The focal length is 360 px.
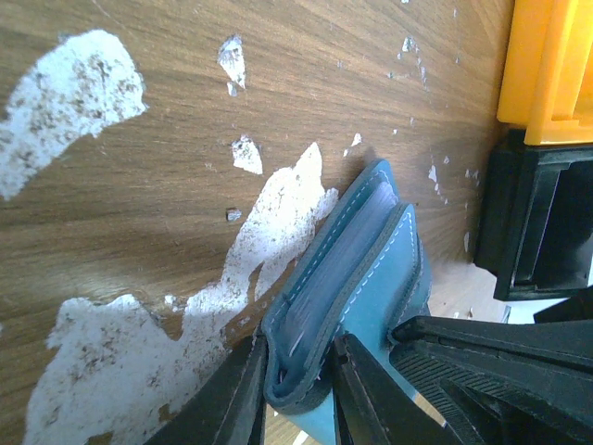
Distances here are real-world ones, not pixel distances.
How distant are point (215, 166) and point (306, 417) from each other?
67 mm

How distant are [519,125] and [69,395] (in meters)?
0.30

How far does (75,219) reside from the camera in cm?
5.5

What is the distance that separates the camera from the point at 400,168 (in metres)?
0.15

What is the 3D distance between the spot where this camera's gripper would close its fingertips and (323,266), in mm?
25

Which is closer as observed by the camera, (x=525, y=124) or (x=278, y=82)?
(x=278, y=82)

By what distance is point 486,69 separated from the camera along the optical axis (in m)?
0.21

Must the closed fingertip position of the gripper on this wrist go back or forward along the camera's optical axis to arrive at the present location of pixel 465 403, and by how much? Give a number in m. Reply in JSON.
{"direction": "forward", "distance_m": 0.025}

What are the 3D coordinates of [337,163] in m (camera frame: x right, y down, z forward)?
(0.013, -0.019, 0.109)

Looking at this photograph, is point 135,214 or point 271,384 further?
point 271,384

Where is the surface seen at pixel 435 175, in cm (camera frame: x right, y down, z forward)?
(7.0, -2.5, 18.1)

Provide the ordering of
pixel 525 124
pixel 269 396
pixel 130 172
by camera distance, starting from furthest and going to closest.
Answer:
pixel 525 124 → pixel 269 396 → pixel 130 172

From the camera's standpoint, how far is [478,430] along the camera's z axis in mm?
121

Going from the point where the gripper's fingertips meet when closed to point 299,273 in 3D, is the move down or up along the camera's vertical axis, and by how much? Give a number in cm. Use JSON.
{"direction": "up", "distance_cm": 2.1}

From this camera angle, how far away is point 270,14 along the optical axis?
76 mm

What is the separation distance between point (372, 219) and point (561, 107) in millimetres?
184

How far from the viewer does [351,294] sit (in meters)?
0.10

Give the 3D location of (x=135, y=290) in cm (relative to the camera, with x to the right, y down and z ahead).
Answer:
(-2.9, 1.2, 6.6)

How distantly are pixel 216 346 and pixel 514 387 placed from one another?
8.4 cm

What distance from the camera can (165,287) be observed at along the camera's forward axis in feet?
0.23

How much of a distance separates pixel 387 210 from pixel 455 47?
10.0cm

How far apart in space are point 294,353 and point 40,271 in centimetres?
5.9

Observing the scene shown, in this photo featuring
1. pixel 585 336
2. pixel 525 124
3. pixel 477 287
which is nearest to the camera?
pixel 585 336

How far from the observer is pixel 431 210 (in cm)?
18.8

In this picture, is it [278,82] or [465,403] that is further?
[465,403]

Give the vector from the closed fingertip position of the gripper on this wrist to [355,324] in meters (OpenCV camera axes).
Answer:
(0.016, -0.007, 0.005)

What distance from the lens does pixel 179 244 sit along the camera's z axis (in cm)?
7.1
